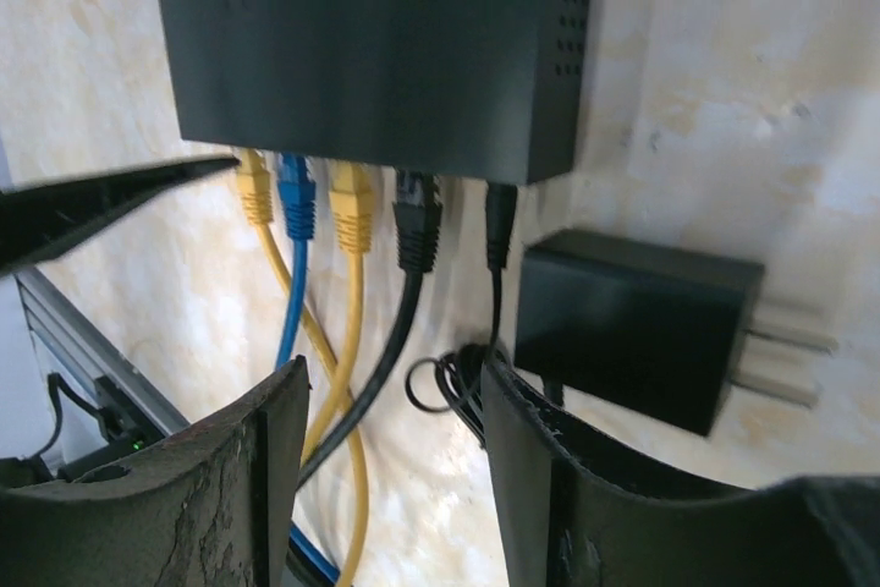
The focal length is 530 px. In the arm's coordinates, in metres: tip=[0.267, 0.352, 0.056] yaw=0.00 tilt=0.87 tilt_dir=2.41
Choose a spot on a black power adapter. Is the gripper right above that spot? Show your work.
Black power adapter: pixel (636, 324)
Going straight down, the gripper lands at: (474, 329)
Error right in the image ≈ 0.059 m
Error up in the image ≈ 0.025 m
Image right, in the arm's axes = (cos(yaw), sin(yaw)) = (cos(0.00), sin(0.00)) = (1.000, 0.000)
Image up, in the arm's axes = (-sin(yaw), cos(yaw)) = (0.000, 1.000)
Move = error right × image right + error up × image up = 0.059 × (1.000, 0.000) + 0.025 × (0.000, 1.000) = (0.059, 0.025) m
Goal = tip + move = (0.267, 0.352) + (0.059, 0.025) = (0.326, 0.377) m
Distance to move = √(0.059² + 0.025²) = 0.064 m
Lined up (within 0.02 m)? 0.064 ≥ 0.02, so no
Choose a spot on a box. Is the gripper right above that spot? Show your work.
Box: pixel (379, 73)
Going straight down, the gripper lands at: (474, 329)
Error right in the image ≈ -0.015 m
Error up in the image ≈ 0.078 m
Image right, in the arm's axes = (cos(yaw), sin(yaw)) = (cos(0.00), sin(0.00)) = (1.000, 0.000)
Image up, in the arm's axes = (-sin(yaw), cos(yaw)) = (0.000, 1.000)
Move = error right × image right + error up × image up = -0.015 × (1.000, 0.000) + 0.078 × (0.000, 1.000) = (-0.015, 0.078) m
Goal = tip + move = (0.267, 0.352) + (-0.015, 0.078) = (0.252, 0.430) m
Distance to move = √((-0.015)² + 0.078²) = 0.079 m
Lined up (within 0.02 m)? 0.079 ≥ 0.02, so no
